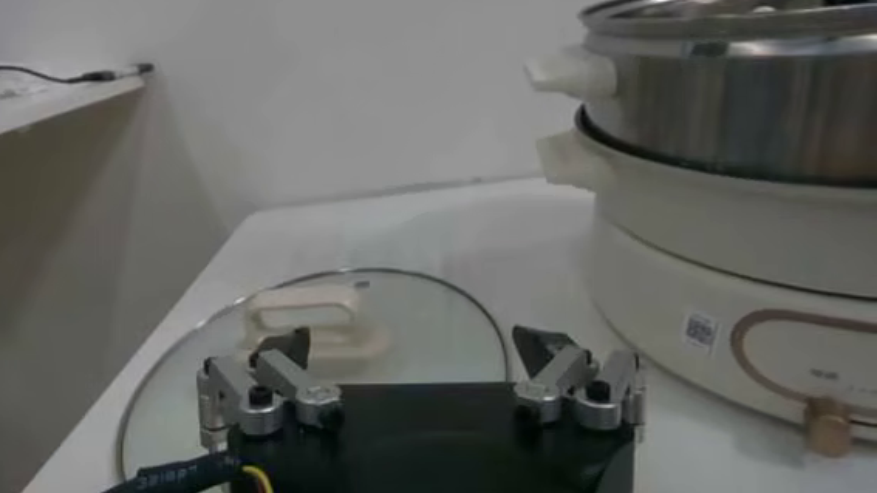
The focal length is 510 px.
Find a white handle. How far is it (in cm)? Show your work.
Pixel: (576, 74)
Edges: (528, 73), (616, 73)
Size in the image = 616 - 528 = 88 px
True size ≈ 5.3 cm
Depth = focal length · true size / size in the image = 510 · 5.3 / 88 = 30.7 cm
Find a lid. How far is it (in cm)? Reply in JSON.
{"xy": [424, 334], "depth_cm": 40.1}
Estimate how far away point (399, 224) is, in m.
0.603
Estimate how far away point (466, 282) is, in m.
0.467
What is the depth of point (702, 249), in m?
0.269
